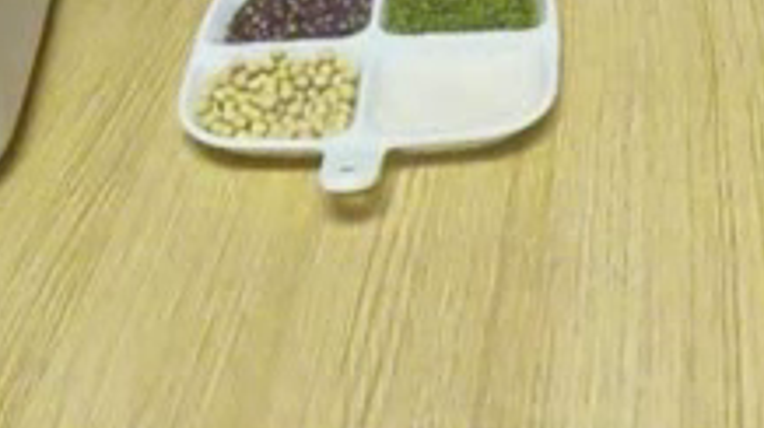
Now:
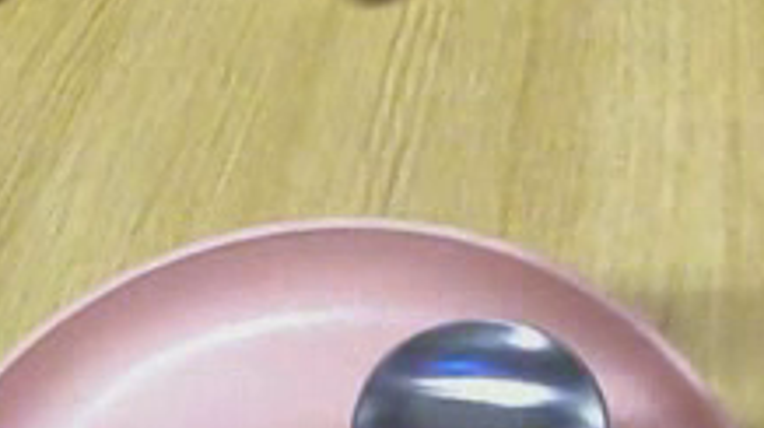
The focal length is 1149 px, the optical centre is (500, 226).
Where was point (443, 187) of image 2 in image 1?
[416, 409]
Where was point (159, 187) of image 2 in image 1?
[148, 394]
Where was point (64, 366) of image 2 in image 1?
out of view
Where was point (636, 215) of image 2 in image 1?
out of view
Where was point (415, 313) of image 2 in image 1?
out of view
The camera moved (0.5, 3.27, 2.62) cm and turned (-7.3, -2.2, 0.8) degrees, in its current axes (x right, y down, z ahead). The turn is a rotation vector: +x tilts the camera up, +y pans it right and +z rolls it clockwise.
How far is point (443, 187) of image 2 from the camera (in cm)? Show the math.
In image 1: (416, 409)
Lens distortion: too large to triangulate
Depth by eye ~ 34.6 cm
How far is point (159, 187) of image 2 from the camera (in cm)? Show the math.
In image 1: (148, 394)
Lens distortion: too large to triangulate
Depth by eye ~ 35.5 cm
